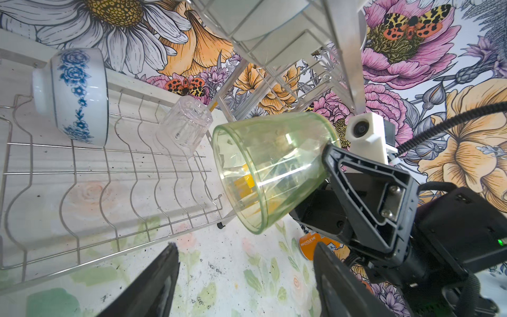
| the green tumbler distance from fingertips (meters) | 0.051 |
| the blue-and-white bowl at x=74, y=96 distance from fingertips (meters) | 0.229 |
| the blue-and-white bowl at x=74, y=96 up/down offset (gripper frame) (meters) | up by 0.054 |
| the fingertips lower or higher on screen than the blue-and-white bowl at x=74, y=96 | lower |
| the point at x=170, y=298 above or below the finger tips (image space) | below |
